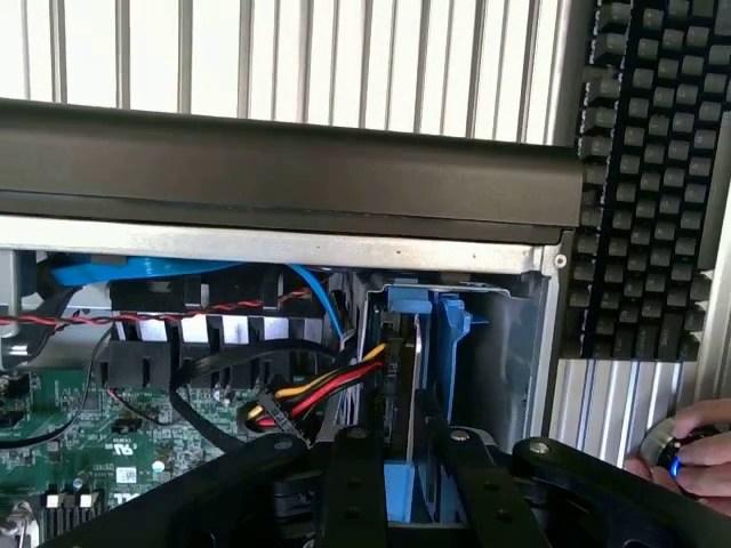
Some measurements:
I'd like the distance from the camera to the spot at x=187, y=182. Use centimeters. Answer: about 15 cm
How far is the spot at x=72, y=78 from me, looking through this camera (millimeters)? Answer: about 297 mm
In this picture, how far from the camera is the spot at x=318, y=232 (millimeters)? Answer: about 156 mm
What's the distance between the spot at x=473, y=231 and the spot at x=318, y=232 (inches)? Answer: about 2 in
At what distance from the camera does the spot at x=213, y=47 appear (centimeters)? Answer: about 31 cm
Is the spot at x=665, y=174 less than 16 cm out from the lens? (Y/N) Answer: N
